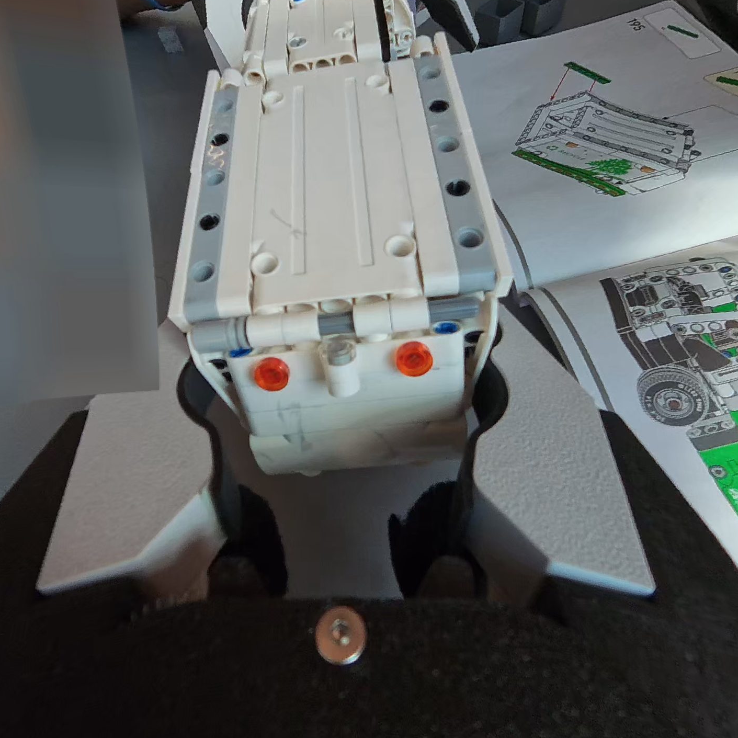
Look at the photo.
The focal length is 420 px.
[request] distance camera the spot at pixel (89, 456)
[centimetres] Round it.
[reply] 8 cm
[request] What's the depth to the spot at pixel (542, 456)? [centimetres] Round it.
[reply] 8 cm
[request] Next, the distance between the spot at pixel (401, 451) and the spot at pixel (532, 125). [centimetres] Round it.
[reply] 22 cm
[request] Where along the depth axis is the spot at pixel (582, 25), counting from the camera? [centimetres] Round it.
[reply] 28 cm
